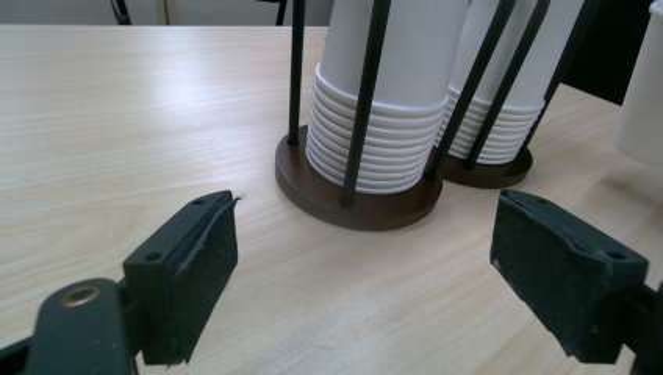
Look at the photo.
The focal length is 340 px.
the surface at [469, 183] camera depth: 9.2 in.
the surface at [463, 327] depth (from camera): 5.8 in.
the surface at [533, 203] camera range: 3.4 in.
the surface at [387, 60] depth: 6.0 in.
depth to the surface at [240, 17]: 58.3 in.
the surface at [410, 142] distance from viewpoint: 6.9 in.
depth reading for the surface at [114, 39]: 14.3 in.
